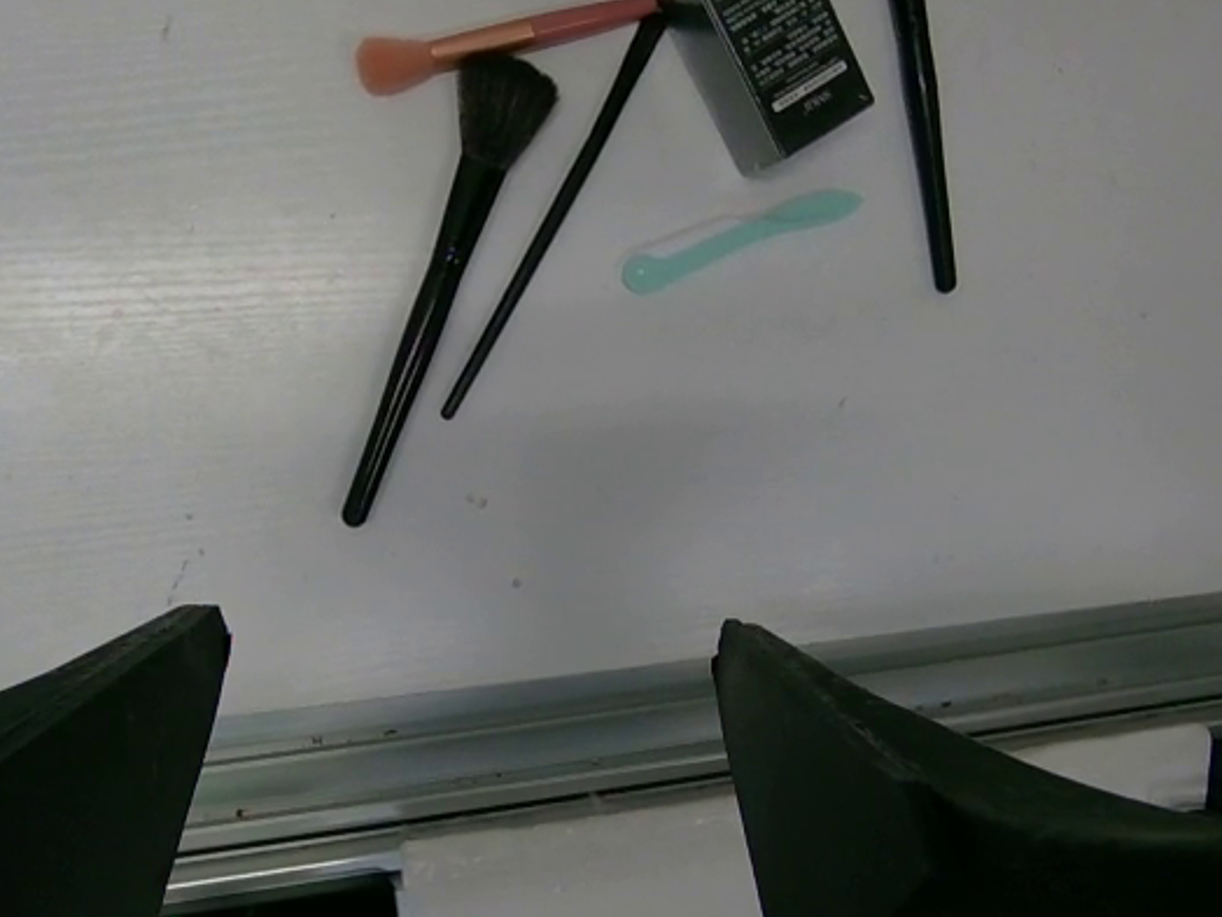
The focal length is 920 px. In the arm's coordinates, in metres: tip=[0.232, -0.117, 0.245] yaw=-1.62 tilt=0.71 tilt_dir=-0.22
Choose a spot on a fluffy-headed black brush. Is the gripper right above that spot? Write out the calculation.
Fluffy-headed black brush: pixel (509, 96)
Where the gripper would land: (406, 468)
Gap right in the image ≈ 0.039 m
Gap up in the image ≈ 0.142 m
Image right, in the arm's axes = (cos(yaw), sin(yaw)) = (cos(-1.62), sin(-1.62)) = (-0.049, -0.999)
Image up, in the arm's axes = (-sin(yaw), cos(yaw)) = (0.999, -0.049)
Move = gap right × image right + gap up × image up = 0.039 × (-0.049, -0.999) + 0.142 × (0.999, -0.049) = (0.140, -0.046) m
Goal = tip + move = (0.232, -0.117) + (0.140, -0.046) = (0.372, -0.163) m
Length of the move = √(0.140² + (-0.046)²) = 0.147 m
Lined up (within 0.02 m)? 0.147 ≥ 0.02, so no
